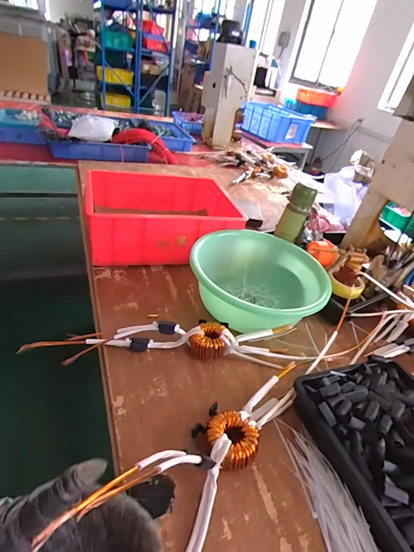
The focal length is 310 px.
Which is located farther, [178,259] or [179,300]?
[178,259]

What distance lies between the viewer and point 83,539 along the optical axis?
0.288 m

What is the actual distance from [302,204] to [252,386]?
1.536ft

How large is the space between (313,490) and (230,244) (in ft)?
1.763

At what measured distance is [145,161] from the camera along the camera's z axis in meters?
1.431

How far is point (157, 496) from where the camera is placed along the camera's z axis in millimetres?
403

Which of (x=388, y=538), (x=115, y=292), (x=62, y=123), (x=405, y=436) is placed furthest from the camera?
(x=62, y=123)

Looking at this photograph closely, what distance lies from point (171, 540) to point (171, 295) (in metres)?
0.458

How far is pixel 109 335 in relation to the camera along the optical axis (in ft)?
1.893

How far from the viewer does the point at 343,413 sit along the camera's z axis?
47.5 cm

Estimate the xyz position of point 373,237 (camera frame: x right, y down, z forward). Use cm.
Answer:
(55.4, -12.7, 103.9)

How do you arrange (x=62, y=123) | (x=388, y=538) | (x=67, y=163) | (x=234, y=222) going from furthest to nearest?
(x=62, y=123), (x=67, y=163), (x=234, y=222), (x=388, y=538)

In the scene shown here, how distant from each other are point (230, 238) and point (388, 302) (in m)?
0.436

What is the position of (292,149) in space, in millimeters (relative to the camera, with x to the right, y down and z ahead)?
(632, -929, 2301)

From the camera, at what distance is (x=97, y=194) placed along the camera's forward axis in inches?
36.43

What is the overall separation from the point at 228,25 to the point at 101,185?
121.3 cm

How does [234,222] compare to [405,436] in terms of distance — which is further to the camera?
[234,222]

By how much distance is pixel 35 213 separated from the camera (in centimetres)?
209.5

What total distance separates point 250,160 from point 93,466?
1541 millimetres

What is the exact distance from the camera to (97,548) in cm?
29.1

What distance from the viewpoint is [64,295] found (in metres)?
1.655

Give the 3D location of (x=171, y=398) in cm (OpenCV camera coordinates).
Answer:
(-5.9, 20.5, 52.5)

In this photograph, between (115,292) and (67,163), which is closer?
(115,292)
